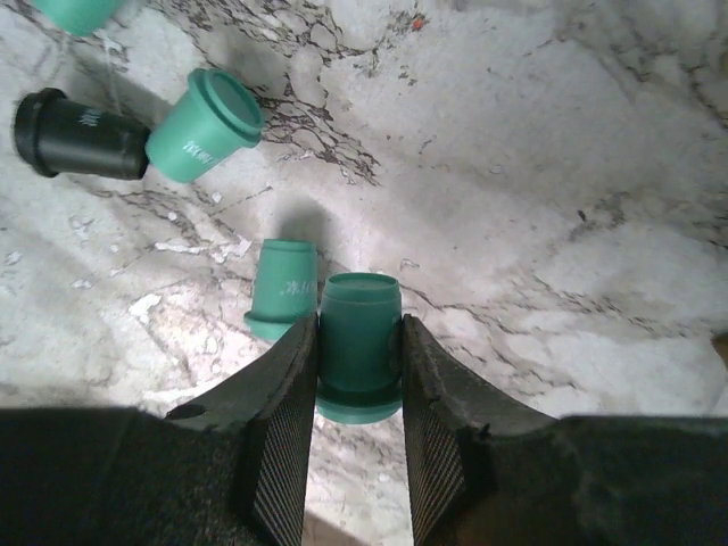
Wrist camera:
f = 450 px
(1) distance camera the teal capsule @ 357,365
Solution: Close to 14 centimeters.
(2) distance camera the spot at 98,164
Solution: Close to 18 centimeters.
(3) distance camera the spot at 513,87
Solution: Close to 20 centimeters.
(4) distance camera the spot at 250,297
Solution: Close to 22 centimeters.
